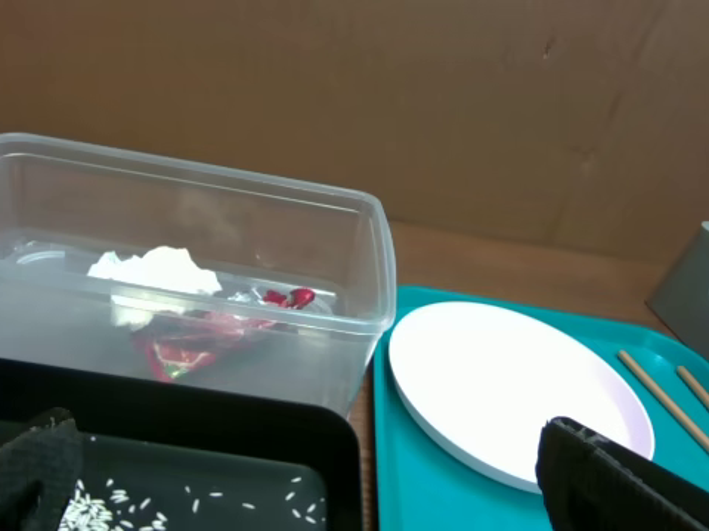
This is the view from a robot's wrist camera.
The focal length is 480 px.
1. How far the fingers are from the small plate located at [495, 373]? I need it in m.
0.319 m
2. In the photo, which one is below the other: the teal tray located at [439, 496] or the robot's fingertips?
the teal tray located at [439, 496]
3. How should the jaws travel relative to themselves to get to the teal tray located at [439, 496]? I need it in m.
0.075 m right / 0.171 m down / 0.121 m forward
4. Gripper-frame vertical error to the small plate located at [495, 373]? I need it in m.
0.169 m down
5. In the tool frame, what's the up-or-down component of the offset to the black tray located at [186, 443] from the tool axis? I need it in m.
0.142 m down
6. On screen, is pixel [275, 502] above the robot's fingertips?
no
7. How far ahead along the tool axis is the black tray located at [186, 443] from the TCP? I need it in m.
0.133 m
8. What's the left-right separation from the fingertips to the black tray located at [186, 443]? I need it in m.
0.072 m left
